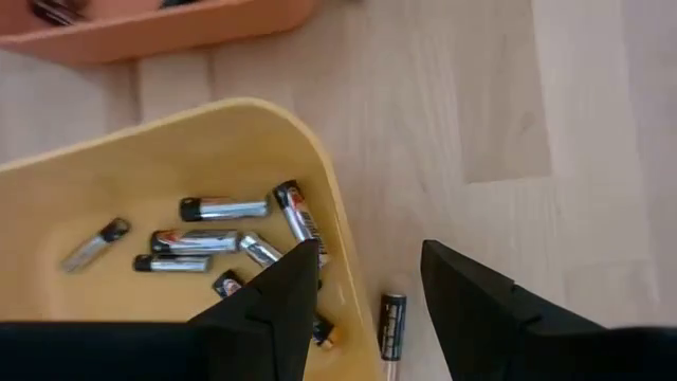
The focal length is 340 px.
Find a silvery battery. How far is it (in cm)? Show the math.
Pixel: (215, 241)
Edges: (150, 242), (237, 242)
Apparent size = 237 - 150 = 87 px
Real size ≈ 5.0 cm
Depth = focal length · real size / apparent size = 340 · 5.0 / 87 = 19.5 cm
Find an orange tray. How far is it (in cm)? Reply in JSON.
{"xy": [130, 31], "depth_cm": 16.4}
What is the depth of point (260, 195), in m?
0.19
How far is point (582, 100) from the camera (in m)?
0.19
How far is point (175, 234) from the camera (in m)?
0.19
